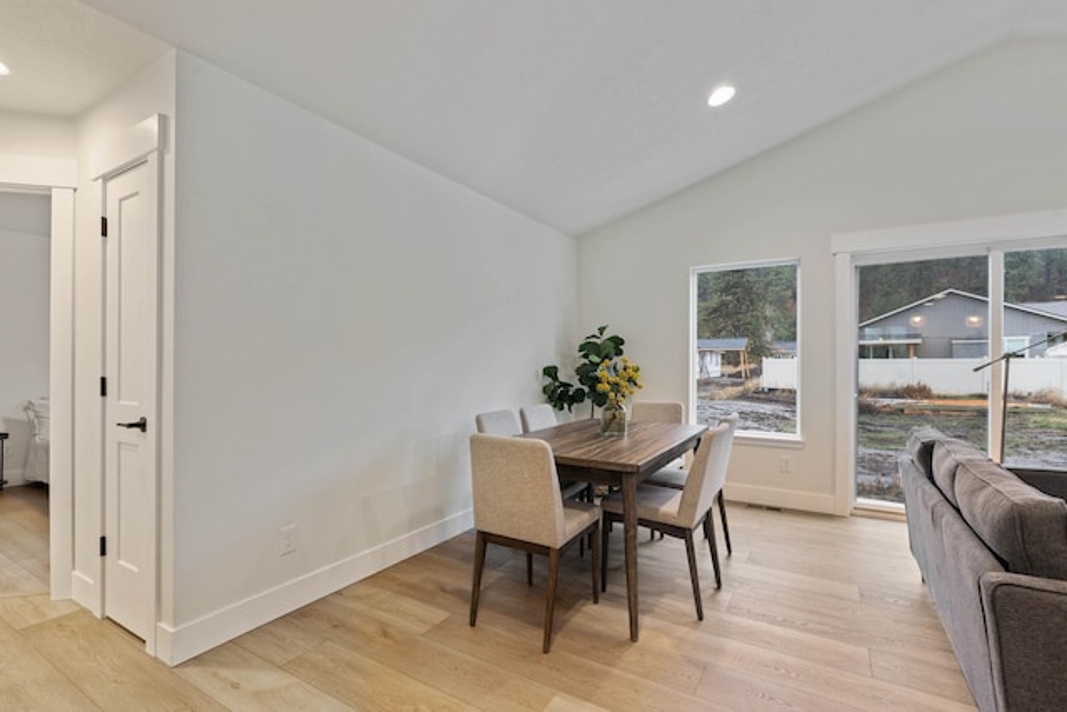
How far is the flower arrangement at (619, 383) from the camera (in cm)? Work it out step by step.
Opposite edges: (622, 355), (622, 405)
True size ≈ 29.1 cm
Size in pixels = 405 - 355 = 50 px
Focal length ≈ 510 px
Distance from the camera = focal length × true size / size in pixels = 510 × 29.1 / 50 = 296.8 cm
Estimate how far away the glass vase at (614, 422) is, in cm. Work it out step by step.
Opposite edges: (614, 404), (614, 436)
True size ≈ 19.0 cm
Size in pixels = 436 - 404 = 32 px
Distance from the camera = focal length × true size / size in pixels = 510 × 19.0 / 32 = 302.8 cm
